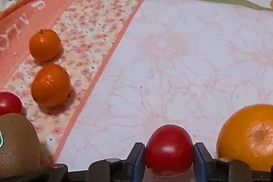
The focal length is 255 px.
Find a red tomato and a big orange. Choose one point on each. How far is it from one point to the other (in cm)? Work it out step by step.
Red tomato: pixel (168, 154), depth ≈ 12.9 cm
Big orange: pixel (261, 136), depth ≈ 14.0 cm
Difference across the image ≈ 5.5 cm
Depth difference = 14.0 − 12.9 = 1.1 cm
Total distance = √(difference across the image² + depth difference²) = √(5.5² + 1.1²) = 5.6 cm
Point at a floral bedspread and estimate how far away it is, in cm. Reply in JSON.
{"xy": [197, 56], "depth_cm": 25.0}
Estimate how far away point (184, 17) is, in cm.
29.7
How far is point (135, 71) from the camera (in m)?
0.242
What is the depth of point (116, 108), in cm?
21.4
